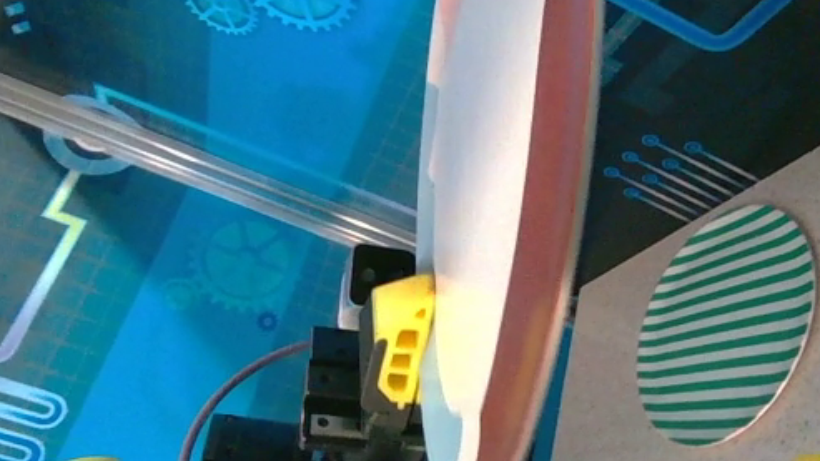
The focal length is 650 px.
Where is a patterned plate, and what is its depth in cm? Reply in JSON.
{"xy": [729, 315], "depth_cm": 64.5}
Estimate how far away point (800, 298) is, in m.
0.564
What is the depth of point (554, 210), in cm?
14.5
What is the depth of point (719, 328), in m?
0.655
